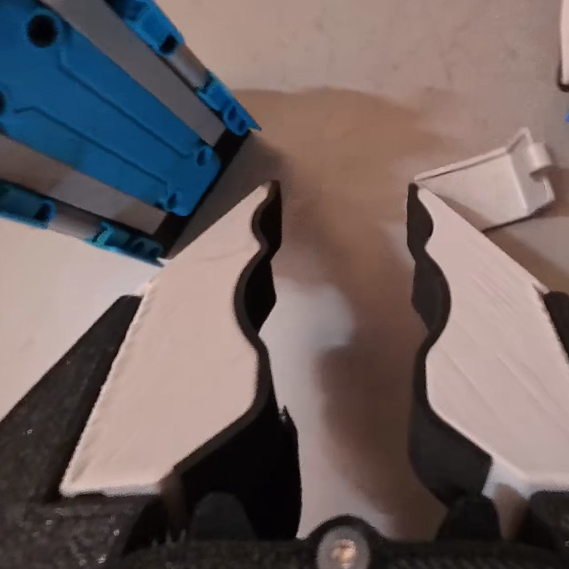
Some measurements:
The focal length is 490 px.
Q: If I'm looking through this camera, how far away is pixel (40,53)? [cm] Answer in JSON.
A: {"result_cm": 9.3}
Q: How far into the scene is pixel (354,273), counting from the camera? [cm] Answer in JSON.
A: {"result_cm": 16.3}
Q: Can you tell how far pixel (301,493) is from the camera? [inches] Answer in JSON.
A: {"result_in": 6.3}
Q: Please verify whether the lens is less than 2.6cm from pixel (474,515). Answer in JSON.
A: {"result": false}
